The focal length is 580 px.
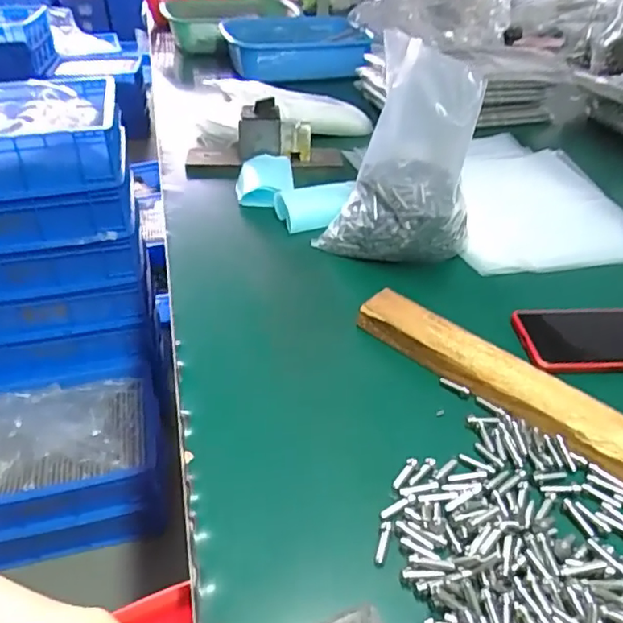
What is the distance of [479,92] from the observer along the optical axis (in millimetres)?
458

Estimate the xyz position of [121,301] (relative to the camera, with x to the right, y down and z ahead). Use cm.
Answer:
(-38.5, -2.0, 117.3)

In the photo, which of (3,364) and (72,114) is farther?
(3,364)

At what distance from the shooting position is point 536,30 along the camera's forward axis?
1.36 meters

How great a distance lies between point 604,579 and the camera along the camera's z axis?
33.2 cm

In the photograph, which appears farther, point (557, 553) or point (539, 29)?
point (539, 29)

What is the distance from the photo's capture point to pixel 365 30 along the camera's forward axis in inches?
44.05

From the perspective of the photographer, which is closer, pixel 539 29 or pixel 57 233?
pixel 57 233

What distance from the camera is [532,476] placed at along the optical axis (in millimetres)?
394

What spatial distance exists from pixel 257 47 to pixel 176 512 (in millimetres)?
860

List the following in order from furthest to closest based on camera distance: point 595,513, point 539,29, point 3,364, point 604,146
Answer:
1. point 539,29
2. point 3,364
3. point 604,146
4. point 595,513

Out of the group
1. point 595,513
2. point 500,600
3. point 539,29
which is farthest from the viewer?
point 539,29

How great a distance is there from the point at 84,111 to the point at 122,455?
25.26 inches

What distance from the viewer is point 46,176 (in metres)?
0.98

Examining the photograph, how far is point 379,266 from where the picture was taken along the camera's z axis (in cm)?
60.7

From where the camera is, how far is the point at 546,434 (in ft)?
1.37

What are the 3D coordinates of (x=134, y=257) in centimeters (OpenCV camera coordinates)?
(-34.2, -10.5, 111.8)

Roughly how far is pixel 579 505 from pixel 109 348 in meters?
1.05

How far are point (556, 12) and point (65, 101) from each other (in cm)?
110.2

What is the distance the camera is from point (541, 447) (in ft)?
1.35

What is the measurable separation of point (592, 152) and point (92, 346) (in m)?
1.01

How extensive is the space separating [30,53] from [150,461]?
2.19 m

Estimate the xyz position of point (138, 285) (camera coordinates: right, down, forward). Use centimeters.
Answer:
(-34.8, -5.3, 116.0)
